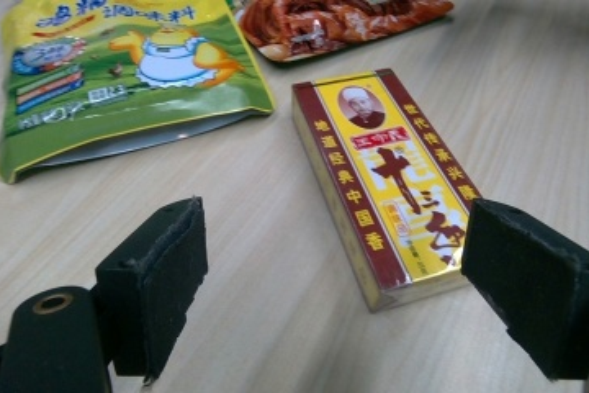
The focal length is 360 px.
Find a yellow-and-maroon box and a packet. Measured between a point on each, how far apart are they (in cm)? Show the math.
Yellow-and-maroon box: pixel (400, 189), depth ≈ 15.1 cm
Packet: pixel (134, 76), depth ≈ 19.1 cm
Difference in the image plane ≈ 14.6 cm
Depth difference = 19.1 - 15.1 = 4.0 cm
Straight-line distance = √(difference in the image plane² + depth difference²) = √(14.6² + 4.0²) = 15.1 cm
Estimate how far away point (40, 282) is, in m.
0.147
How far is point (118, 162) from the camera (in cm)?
18.6
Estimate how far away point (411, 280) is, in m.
0.127
